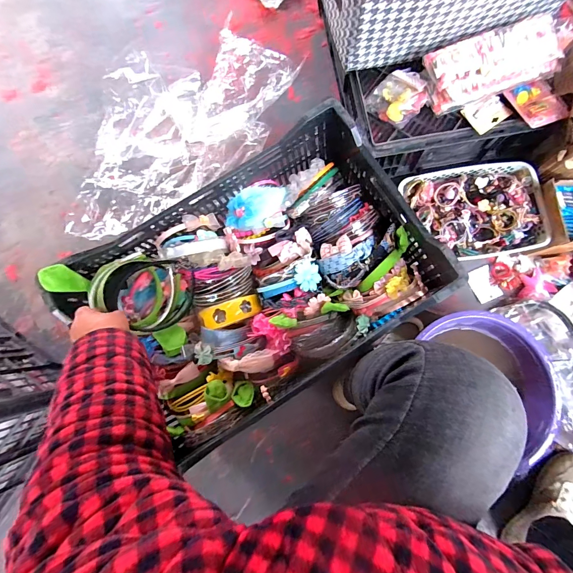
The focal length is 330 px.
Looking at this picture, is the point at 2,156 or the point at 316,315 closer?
the point at 316,315

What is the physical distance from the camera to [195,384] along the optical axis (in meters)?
0.65

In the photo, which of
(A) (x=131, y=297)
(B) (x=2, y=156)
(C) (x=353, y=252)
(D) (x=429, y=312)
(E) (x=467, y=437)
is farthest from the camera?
(B) (x=2, y=156)

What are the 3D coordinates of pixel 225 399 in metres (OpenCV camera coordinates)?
(-0.102, 0.197, 0.619)

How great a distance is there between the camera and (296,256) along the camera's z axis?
650mm

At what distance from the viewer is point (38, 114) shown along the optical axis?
941 millimetres

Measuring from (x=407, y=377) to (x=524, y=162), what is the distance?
635 millimetres

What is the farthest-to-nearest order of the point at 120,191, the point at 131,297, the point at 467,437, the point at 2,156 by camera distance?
the point at 2,156, the point at 120,191, the point at 131,297, the point at 467,437

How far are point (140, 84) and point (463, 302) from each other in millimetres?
915

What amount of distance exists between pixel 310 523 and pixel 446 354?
18.9cm

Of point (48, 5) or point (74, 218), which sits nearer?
point (74, 218)

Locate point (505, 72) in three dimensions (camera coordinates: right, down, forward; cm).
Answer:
(38.3, -37.5, 51.9)

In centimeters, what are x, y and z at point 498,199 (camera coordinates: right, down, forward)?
(45.0, -18.7, 64.8)

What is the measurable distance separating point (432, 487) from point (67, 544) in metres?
0.26

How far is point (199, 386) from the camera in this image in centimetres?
64.2

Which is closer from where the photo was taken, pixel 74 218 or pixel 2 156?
pixel 74 218

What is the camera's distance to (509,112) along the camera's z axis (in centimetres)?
56.9

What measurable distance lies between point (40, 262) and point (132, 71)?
0.50 metres

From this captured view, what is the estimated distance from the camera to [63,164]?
0.92 metres

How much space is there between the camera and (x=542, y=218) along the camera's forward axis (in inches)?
24.91

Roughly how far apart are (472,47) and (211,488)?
100.1 cm

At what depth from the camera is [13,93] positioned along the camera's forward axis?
3.113ft

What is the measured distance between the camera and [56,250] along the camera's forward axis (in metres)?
0.88
